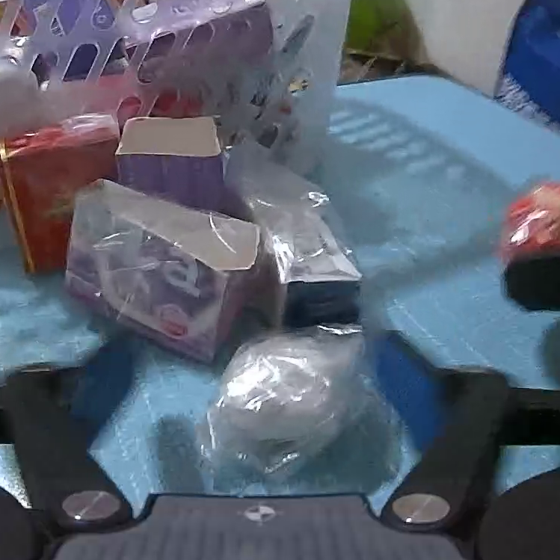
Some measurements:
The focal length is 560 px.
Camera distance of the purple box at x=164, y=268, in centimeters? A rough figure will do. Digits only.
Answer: 17
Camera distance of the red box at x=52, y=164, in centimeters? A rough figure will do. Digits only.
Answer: 21
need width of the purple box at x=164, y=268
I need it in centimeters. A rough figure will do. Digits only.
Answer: 4
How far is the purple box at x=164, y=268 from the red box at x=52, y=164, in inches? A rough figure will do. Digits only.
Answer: 3
